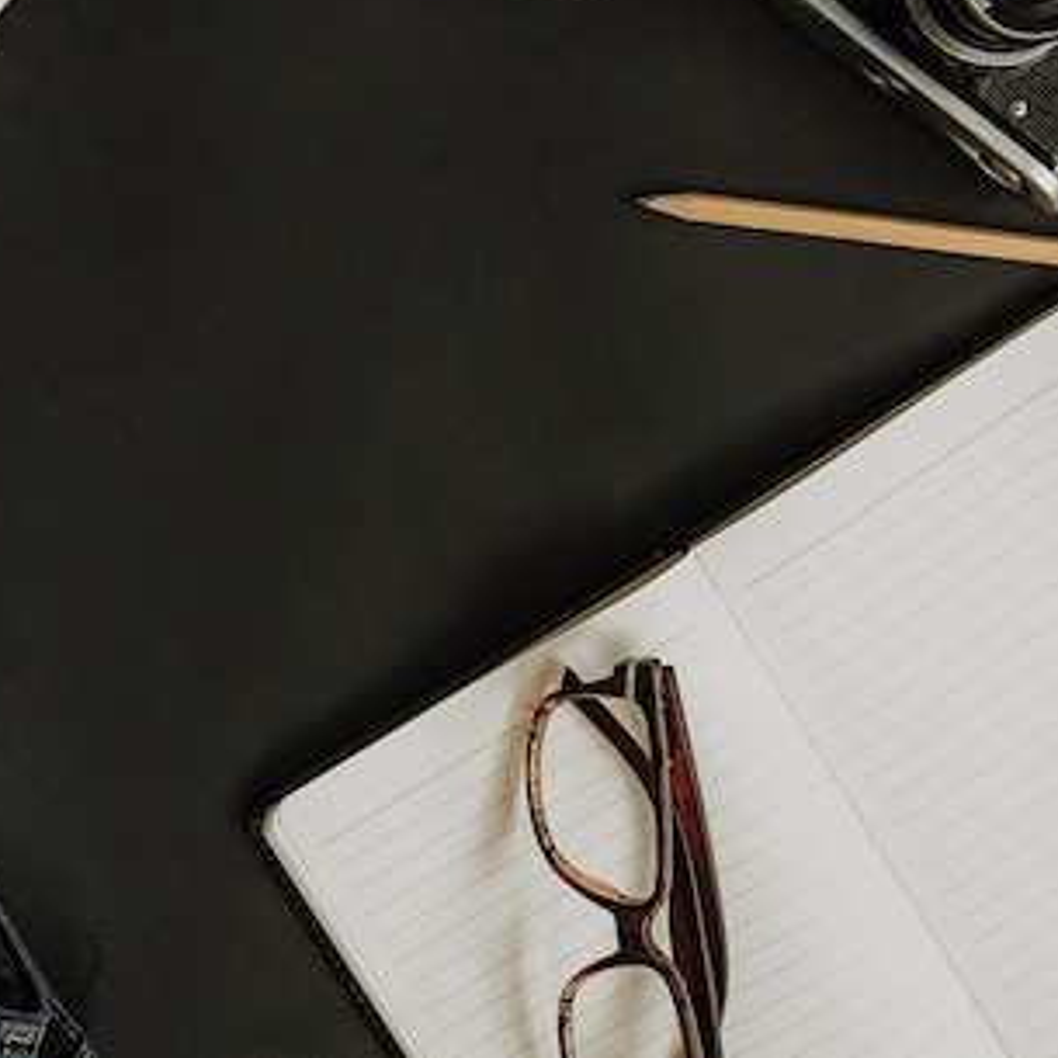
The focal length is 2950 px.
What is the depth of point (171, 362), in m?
0.822
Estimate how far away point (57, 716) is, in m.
0.823
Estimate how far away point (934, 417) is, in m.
0.817
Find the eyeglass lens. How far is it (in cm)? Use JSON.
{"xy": [601, 796], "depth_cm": 81.9}
